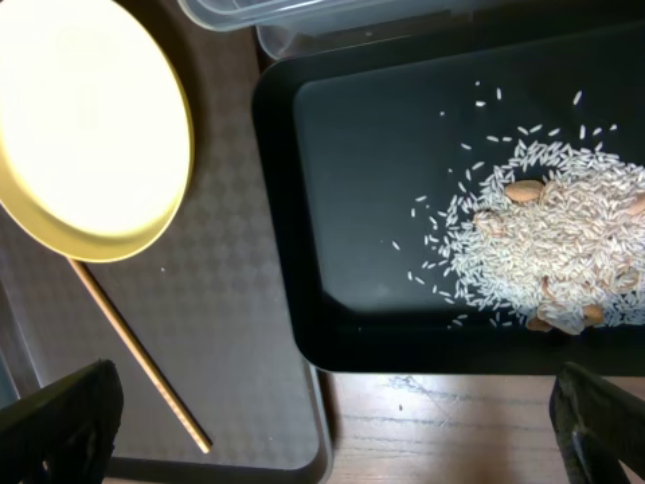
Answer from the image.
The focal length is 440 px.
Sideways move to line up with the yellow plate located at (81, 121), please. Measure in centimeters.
18.2 to the left

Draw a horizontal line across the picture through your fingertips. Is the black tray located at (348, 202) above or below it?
above

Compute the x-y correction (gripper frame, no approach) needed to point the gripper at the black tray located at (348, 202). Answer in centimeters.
1.0 to the right, then 2.4 down

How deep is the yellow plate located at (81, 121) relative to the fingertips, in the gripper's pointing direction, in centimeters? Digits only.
24.7

